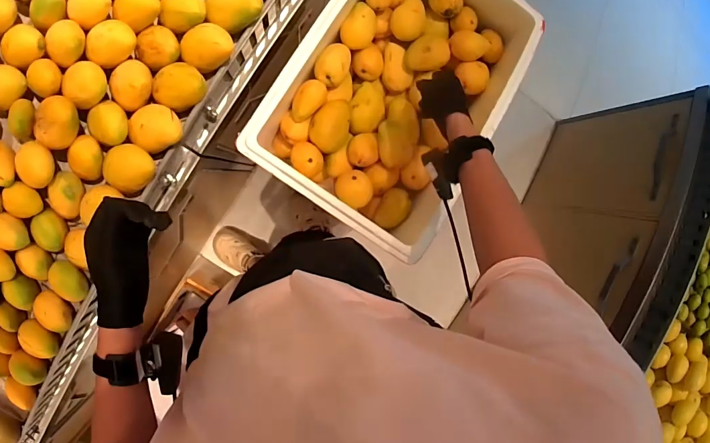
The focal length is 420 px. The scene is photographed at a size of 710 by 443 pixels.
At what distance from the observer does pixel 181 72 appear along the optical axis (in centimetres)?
47.9

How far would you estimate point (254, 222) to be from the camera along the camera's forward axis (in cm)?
150.3

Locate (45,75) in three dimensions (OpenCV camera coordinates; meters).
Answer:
(-0.420, -0.197, 0.428)

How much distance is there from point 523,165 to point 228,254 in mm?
1321

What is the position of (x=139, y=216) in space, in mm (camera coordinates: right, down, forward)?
(-215, -2, 377)

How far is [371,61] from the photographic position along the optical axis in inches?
30.72

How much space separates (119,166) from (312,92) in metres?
0.376

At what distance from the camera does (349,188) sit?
30.03 inches

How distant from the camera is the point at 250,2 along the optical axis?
0.468 metres

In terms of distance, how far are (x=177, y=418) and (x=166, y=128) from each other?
1.186 ft

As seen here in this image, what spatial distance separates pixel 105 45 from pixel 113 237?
27.6cm

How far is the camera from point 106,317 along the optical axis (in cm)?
36.5

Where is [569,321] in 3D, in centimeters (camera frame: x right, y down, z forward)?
(17.1, 8.0, 28.8)

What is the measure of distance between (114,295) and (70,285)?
0.216 meters

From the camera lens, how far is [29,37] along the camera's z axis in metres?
0.393

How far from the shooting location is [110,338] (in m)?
0.362

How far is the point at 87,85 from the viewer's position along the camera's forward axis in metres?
0.437
